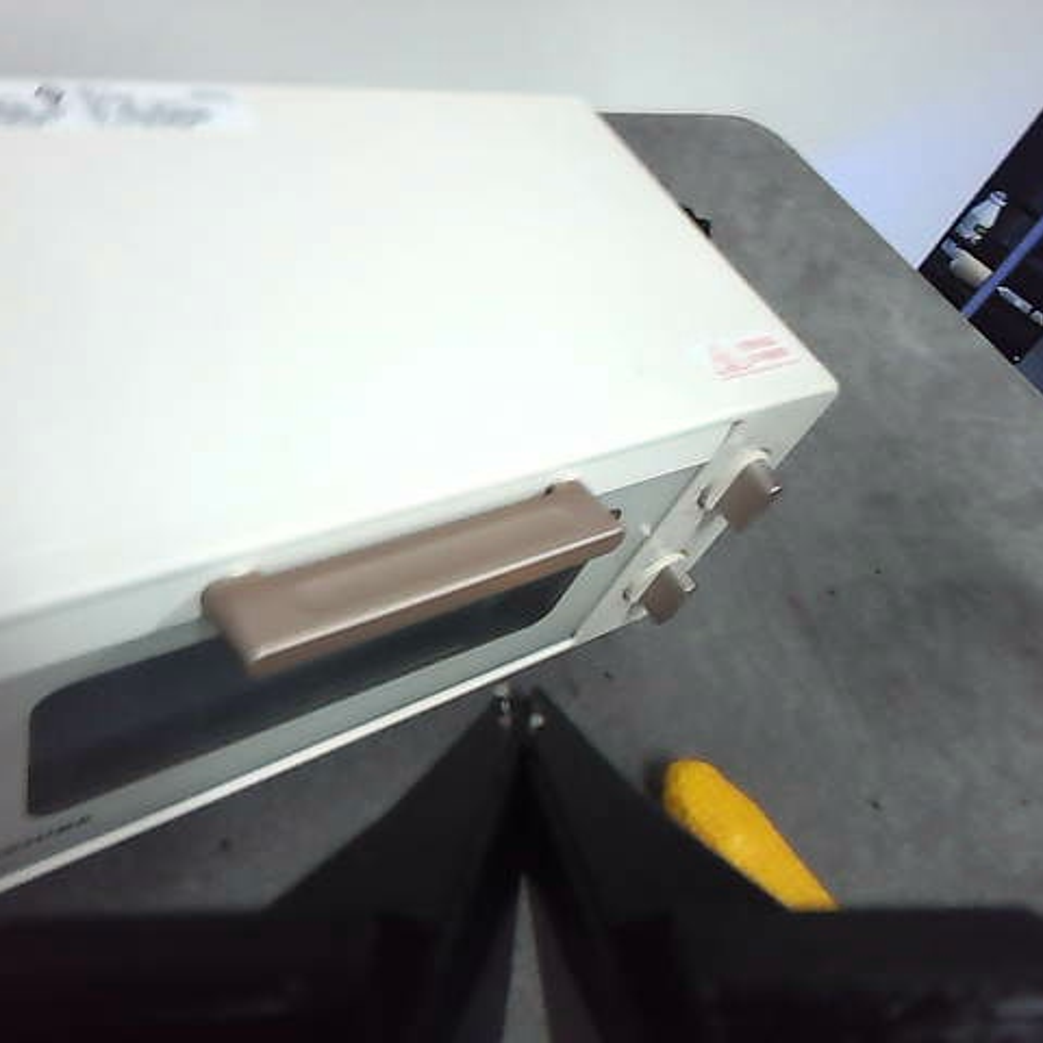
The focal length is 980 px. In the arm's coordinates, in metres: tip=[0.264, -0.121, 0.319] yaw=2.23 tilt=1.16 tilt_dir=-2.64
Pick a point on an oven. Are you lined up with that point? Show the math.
Oven: at (244, 324)
Spot straight below the gripper: (350, 1029)
Error right in the picture: about -0.060 m
Error up in the picture: about 0.195 m
Picture right, in the arm's axes = (cos(yaw), sin(yaw)) = (cos(2.23), sin(2.23)) = (-0.612, 0.790)
Picture up, in the arm's axes = (-sin(yaw), cos(yaw)) = (-0.790, -0.612)
Move = error right * picture right + error up * picture up = -0.060 * (-0.612, 0.790) + 0.195 * (-0.790, -0.612) = (-0.117, -0.167) m
New position = tip + move = (0.264, -0.121) + (-0.117, -0.167) = (0.147, -0.288) m
Length of the move = sqrt((-0.117)^2 + (-0.167)^2) = 0.204 m
Lined up (within 0.02 m)? 0.204 >= 0.02, so no
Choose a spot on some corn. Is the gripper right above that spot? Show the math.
Corn: at (742, 837)
Spot straight below the gripper: (350, 1029)
Error right in the picture: about 0.202 m
Error up in the picture: about 0.152 m
Picture right, in the arm's axes = (cos(yaw), sin(yaw)) = (cos(2.23), sin(2.23)) = (-0.612, 0.790)
Picture up, in the arm's axes = (-sin(yaw), cos(yaw)) = (-0.790, -0.612)
Move = error right * picture right + error up * picture up = 0.202 * (-0.612, 0.790) + 0.152 * (-0.790, -0.612) = (-0.244, 0.067) m
New position = tip + move = (0.264, -0.121) + (-0.244, 0.067) = (0.020, -0.054) m
Length of the move = sqrt((-0.244)^2 + 0.067^2) = 0.253 m
Lined up (within 0.02 m)? 0.253 >= 0.02, so no
